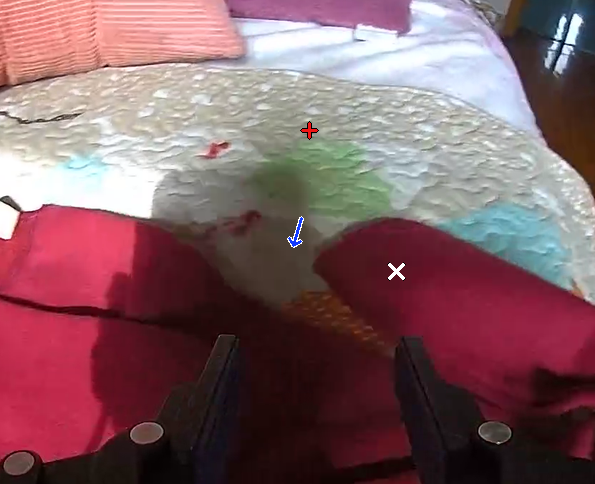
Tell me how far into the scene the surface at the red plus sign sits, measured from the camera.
13.1 inches

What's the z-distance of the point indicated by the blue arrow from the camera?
9.8 inches

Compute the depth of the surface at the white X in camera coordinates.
8.3 inches

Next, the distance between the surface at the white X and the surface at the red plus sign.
6.4 inches

